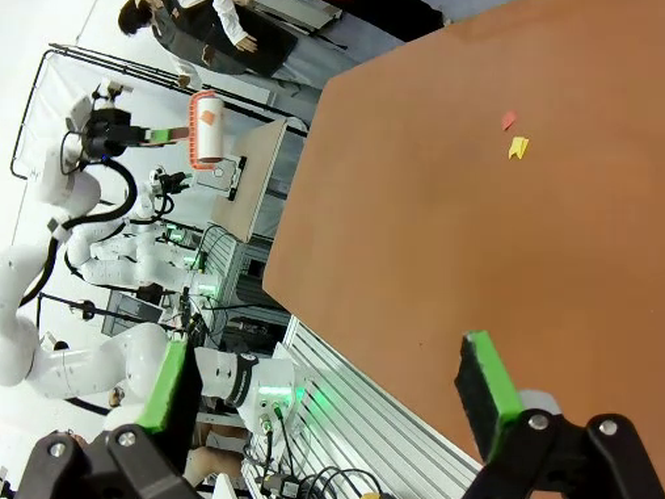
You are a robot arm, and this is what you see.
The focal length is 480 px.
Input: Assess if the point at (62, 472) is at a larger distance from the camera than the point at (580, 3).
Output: No.
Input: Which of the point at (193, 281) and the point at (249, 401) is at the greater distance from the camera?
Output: The point at (193, 281).
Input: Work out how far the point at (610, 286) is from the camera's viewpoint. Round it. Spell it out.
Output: Thirty-eight centimetres.
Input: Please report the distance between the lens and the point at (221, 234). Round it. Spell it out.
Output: Two hundred forty-four centimetres.
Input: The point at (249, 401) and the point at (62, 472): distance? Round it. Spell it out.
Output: Ninety-nine centimetres.
